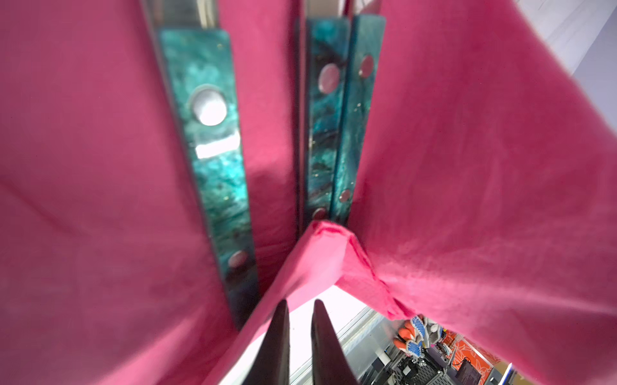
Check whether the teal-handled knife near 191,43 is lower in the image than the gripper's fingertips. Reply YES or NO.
NO
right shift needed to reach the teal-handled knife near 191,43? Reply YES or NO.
NO
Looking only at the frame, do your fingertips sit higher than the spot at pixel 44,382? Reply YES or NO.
YES
